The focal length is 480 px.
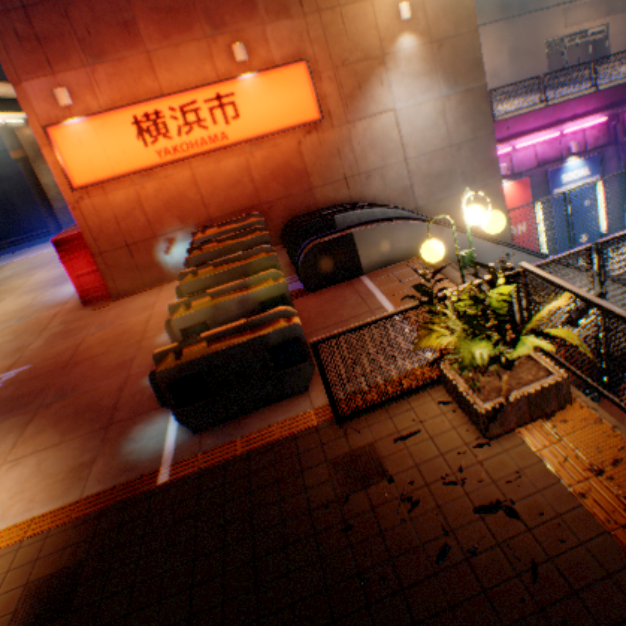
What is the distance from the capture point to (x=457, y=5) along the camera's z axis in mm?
12278

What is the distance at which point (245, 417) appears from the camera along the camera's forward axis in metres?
6.92

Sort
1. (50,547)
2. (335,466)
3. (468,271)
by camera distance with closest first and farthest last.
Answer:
(335,466) < (50,547) < (468,271)

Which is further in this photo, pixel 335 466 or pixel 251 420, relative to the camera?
pixel 251 420

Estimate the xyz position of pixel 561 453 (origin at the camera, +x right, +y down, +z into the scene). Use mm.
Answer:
(2439, 1350, 4649)

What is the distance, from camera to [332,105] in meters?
12.9

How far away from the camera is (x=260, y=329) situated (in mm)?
6673

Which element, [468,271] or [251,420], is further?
[468,271]

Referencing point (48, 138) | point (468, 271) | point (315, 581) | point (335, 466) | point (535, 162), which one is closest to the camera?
point (315, 581)

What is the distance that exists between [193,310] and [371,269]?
154 inches

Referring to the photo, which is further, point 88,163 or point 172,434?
point 88,163

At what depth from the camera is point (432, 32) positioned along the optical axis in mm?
12464

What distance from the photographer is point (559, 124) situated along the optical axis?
60.4ft

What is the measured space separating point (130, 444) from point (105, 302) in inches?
304

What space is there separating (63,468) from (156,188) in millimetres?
8016

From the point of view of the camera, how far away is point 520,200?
19278 millimetres

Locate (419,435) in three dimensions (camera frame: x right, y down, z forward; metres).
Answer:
(1.23, 1.35, 5.52)

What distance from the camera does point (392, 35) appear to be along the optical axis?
12.3 m

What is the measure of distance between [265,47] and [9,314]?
11.2 meters

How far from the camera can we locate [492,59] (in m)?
36.4

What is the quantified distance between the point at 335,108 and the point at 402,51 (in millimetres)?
2513

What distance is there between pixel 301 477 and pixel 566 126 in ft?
63.0

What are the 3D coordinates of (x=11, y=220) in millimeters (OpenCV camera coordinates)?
(-22571, -7288, 38042)
